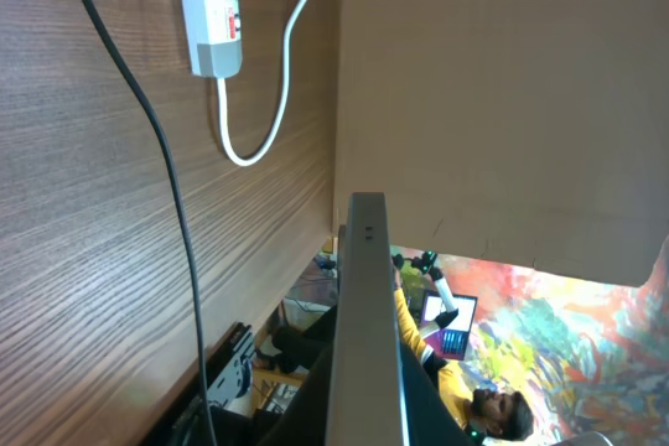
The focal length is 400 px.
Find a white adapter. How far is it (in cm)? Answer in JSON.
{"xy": [212, 19], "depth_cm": 35.7}
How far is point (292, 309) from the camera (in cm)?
276.6
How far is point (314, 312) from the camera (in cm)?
272.2
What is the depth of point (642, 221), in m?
0.727
